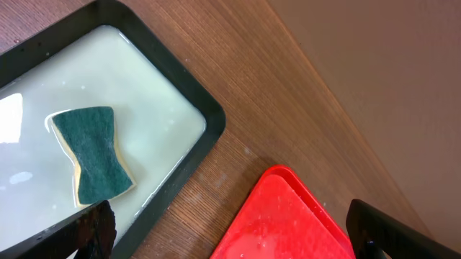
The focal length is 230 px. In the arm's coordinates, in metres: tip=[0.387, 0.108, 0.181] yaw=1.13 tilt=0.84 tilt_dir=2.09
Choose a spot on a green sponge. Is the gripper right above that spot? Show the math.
Green sponge: at (90, 155)
Spot straight below the gripper: (135, 188)
Gap right in the picture ≈ -0.047 m
Gap up in the picture ≈ 0.032 m
Picture right, in the arm's axes = (cos(yaw), sin(yaw)) = (cos(1.13), sin(1.13)) = (0.427, 0.904)
Picture up, in the arm's axes = (-sin(yaw), cos(yaw)) = (-0.904, 0.427)
Move = gap right * picture right + gap up * picture up = -0.047 * (0.427, 0.904) + 0.032 * (-0.904, 0.427) = (-0.049, -0.029) m
Target = tip + move = (0.387, 0.108) + (-0.049, -0.029) = (0.338, 0.079) m
Distance to move = sqrt((-0.049)^2 + (-0.029)^2) = 0.057 m
Lined up (within 0.02 m)? 0.057 >= 0.02, so no
